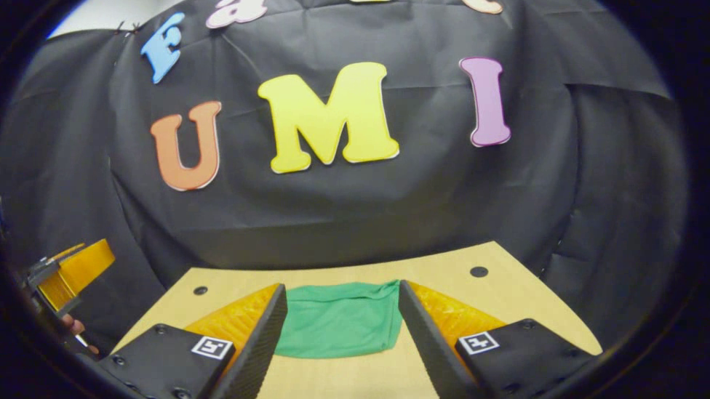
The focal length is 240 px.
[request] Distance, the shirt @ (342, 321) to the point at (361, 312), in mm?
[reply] 49
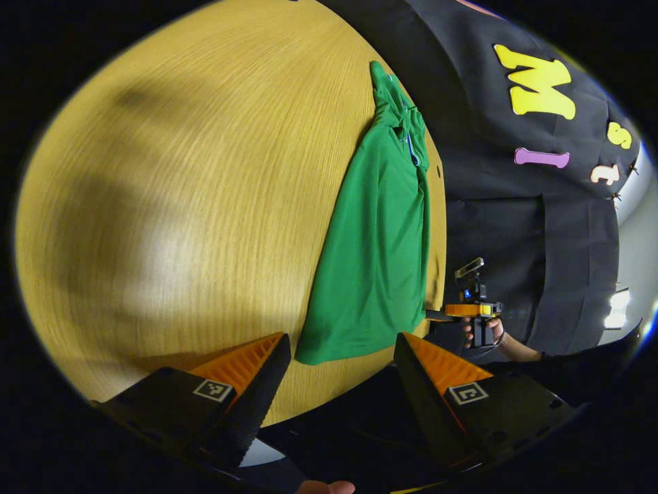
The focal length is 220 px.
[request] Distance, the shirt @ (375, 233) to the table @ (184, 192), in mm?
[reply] 177
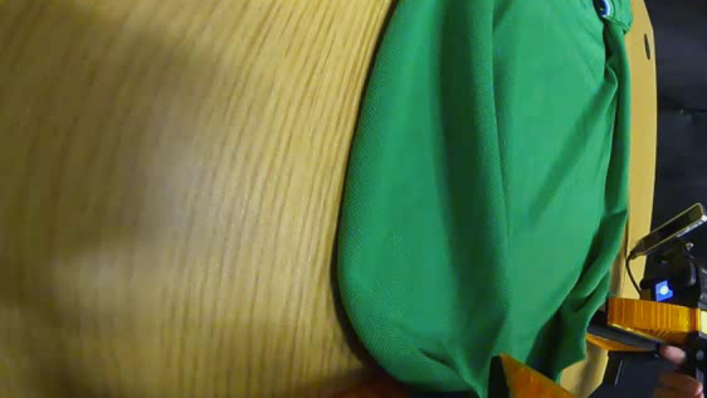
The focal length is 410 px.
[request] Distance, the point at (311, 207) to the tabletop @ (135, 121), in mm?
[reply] 50
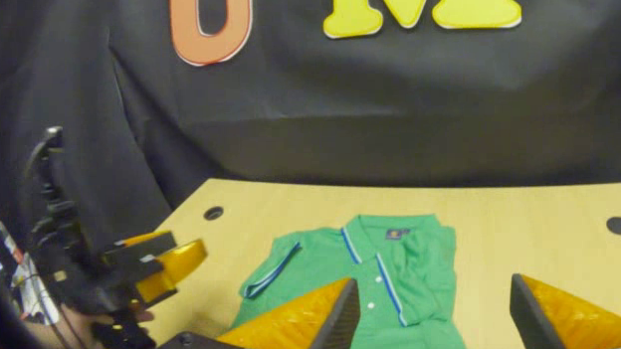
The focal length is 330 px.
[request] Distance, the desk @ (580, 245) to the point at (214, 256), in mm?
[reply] 666
